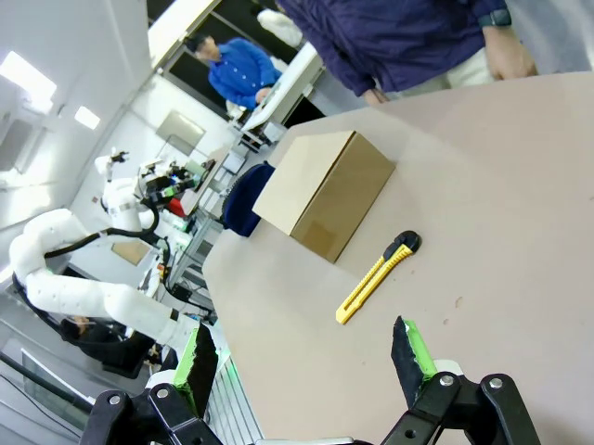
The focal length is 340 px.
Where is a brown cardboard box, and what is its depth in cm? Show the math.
Location: (320, 192)
Endpoints: (292, 236), (357, 133)
Size in the image = sqrt((357 - 292)^2 + (236 - 133)^2) = 122 px
Physical size: about 18.2 cm
Distance = focal length * physical size / size in the image = 340 * 18.2 / 122 = 50.7 cm
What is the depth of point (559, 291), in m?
0.211
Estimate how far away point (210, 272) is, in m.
1.048
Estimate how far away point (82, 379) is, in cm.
302.0
